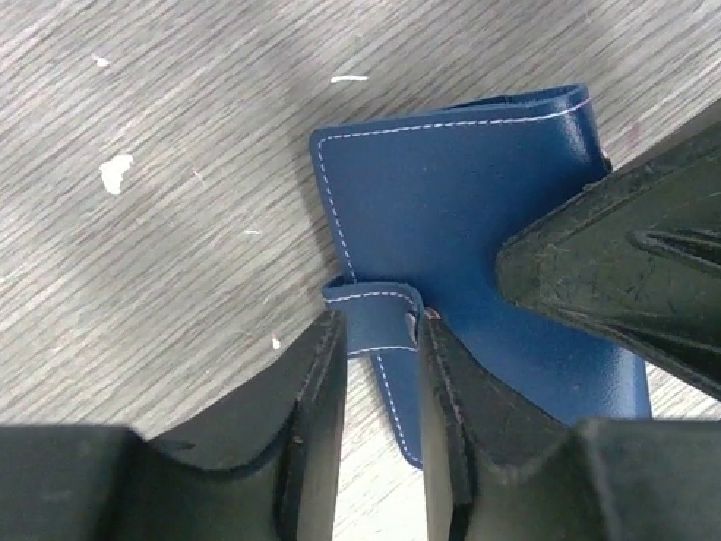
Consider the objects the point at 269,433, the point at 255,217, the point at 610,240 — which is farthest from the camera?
the point at 255,217

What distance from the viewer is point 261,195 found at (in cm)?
17.2

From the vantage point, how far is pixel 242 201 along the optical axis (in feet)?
0.563

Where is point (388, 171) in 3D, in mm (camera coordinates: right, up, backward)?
(7, 23, -149)

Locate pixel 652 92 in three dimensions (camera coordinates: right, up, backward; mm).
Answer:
(90, 54, -187)

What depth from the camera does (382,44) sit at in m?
0.168

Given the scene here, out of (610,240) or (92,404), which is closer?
(610,240)

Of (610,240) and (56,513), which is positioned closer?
(56,513)

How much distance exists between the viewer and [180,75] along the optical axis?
0.525ft

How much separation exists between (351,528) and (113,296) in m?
0.105

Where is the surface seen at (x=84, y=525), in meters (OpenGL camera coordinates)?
(-0.014, -0.013, -0.032)

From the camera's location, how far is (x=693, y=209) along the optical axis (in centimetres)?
10.2

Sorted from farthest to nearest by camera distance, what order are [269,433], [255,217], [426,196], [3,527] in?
[255,217]
[426,196]
[269,433]
[3,527]

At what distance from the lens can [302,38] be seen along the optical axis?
16.3cm

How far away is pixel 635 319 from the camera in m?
0.121

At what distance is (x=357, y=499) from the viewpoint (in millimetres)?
204

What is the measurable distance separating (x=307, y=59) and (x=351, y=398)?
3.92 inches

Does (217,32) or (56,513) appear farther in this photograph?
(217,32)

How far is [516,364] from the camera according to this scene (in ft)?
0.506

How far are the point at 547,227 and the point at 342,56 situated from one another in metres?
0.077

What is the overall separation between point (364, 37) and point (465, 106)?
0.047 metres

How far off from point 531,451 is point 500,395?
2.3cm
